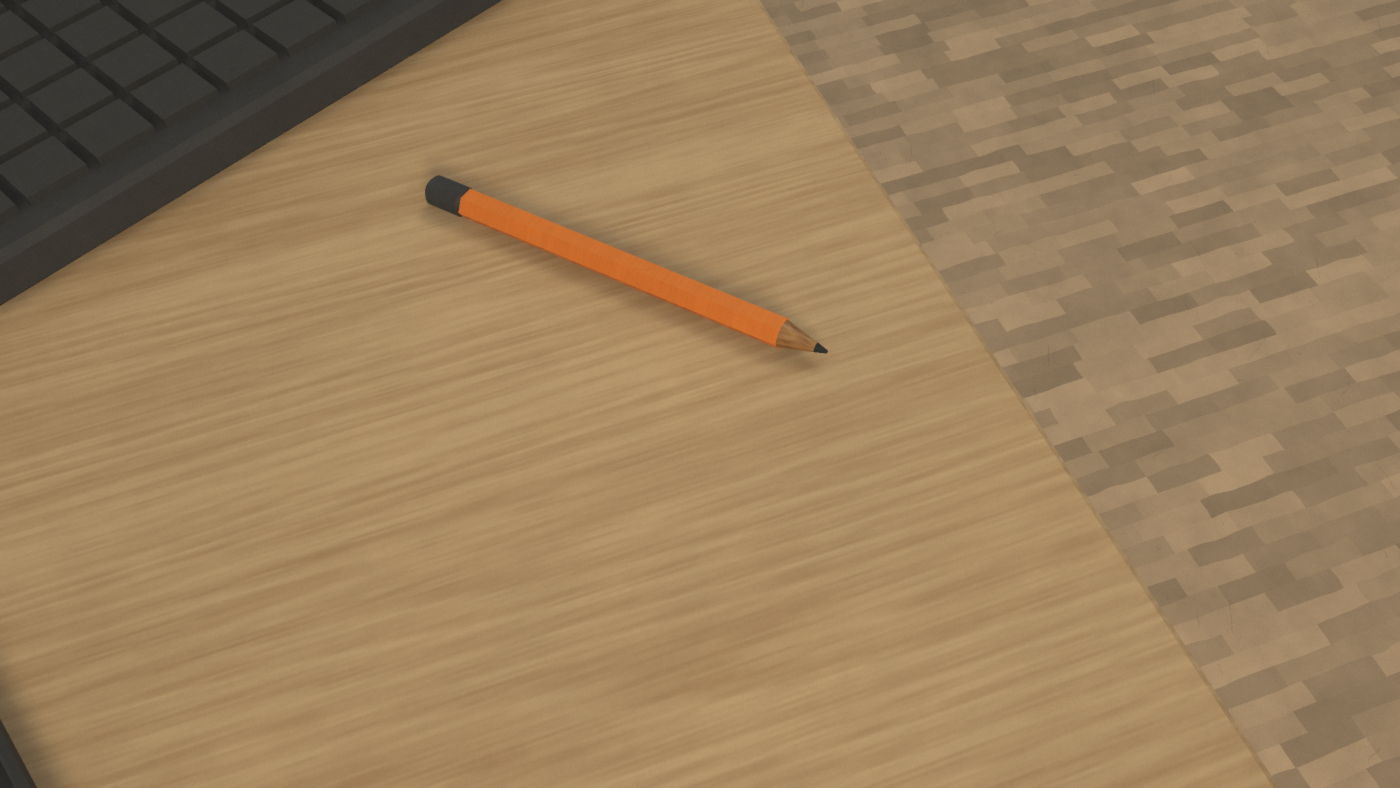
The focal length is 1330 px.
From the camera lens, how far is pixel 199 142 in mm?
336

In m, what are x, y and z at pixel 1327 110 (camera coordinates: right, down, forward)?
(0.590, -0.266, 1.245)

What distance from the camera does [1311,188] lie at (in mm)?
1182

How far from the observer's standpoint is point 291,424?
295 mm

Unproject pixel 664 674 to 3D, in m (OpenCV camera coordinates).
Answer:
(-0.007, 0.054, 0.254)

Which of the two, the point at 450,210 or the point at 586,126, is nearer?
the point at 450,210

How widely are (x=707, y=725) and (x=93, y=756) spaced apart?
0.115 m

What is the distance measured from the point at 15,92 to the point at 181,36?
4.5cm

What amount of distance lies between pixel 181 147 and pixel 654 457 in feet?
0.493

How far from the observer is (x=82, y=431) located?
0.296 metres

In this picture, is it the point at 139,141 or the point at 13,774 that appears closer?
the point at 13,774

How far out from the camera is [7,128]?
33.5 centimetres

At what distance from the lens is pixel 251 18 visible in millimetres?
361

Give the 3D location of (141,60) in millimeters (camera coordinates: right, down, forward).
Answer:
(-147, -88, 350)

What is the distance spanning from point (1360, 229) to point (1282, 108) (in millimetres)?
163

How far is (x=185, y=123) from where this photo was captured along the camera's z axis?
0.338 m

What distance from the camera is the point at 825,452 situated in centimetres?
28.5

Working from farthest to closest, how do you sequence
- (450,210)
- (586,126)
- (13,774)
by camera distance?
1. (586,126)
2. (450,210)
3. (13,774)

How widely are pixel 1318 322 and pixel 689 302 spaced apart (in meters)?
0.933

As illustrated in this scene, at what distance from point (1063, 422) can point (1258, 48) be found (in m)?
0.526

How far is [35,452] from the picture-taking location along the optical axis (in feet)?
0.960

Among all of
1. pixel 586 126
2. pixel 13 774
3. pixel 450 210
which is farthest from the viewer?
pixel 586 126
